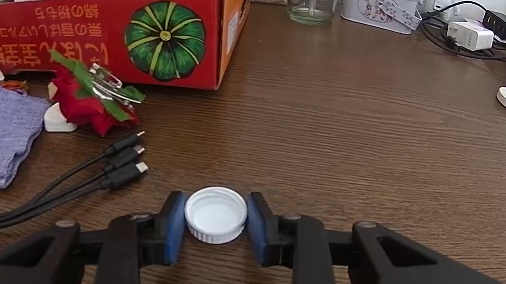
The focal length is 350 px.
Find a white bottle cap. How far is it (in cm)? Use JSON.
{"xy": [216, 214], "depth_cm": 14.9}
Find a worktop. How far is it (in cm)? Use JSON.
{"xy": [354, 120], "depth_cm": 24.3}
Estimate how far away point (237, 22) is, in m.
0.306
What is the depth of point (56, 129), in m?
0.224
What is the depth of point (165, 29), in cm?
22.7
